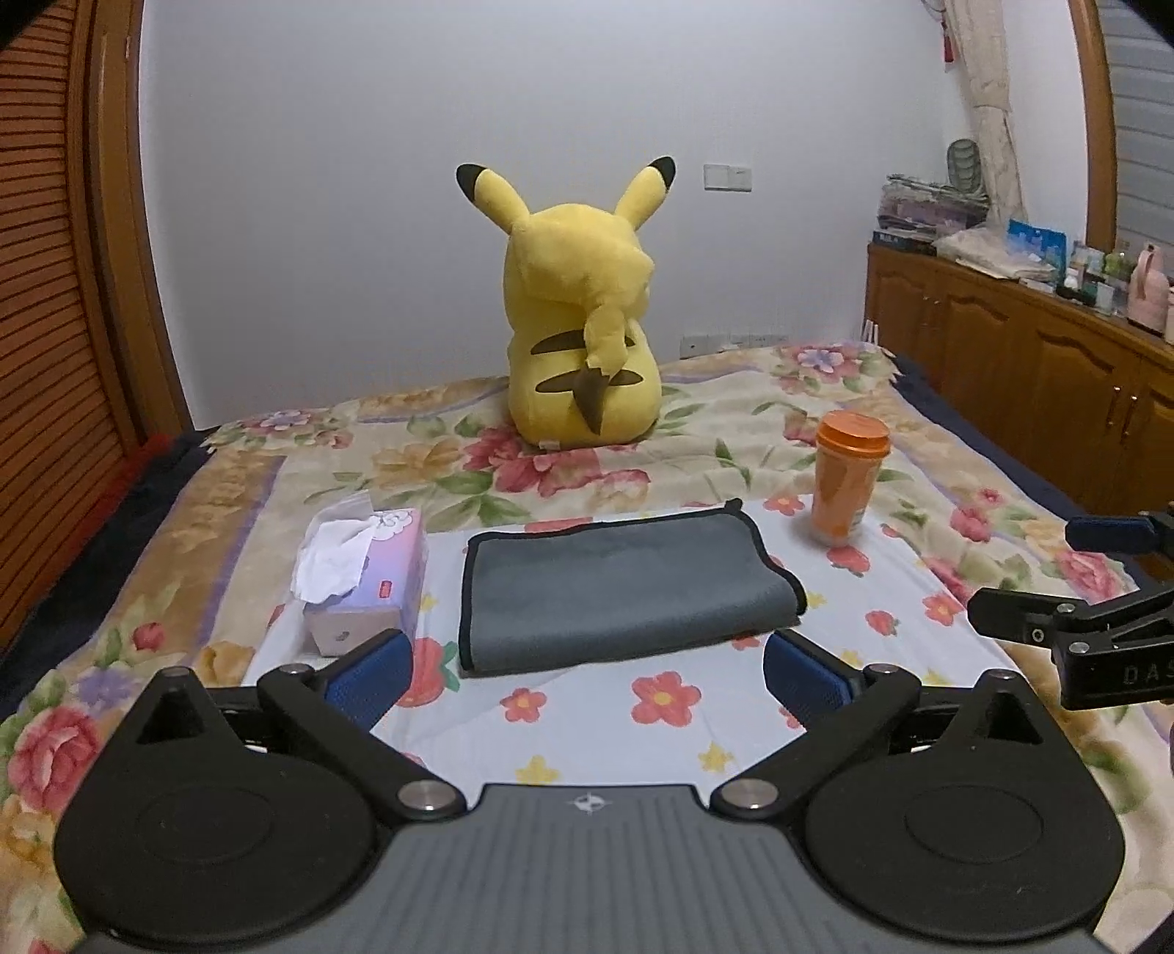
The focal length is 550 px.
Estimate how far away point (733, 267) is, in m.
1.694
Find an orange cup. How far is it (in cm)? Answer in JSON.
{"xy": [853, 442], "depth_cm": 48.5}
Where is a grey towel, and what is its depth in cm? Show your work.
Pixel: (679, 581)
Edge pixels: (461, 608), (778, 566)
Span in the image = √((778 - 461)² + (608 - 566)²) = 320 px
Real span ≈ 30.0 cm
Distance from the camera = focal length · real span / span in the image = 550 · 30.0 / 320 = 51.6 cm
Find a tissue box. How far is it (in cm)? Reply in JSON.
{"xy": [385, 601], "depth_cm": 41.8}
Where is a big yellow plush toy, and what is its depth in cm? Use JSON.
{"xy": [585, 379], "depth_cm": 72.3}
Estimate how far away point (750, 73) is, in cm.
131.7
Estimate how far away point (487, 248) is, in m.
1.532
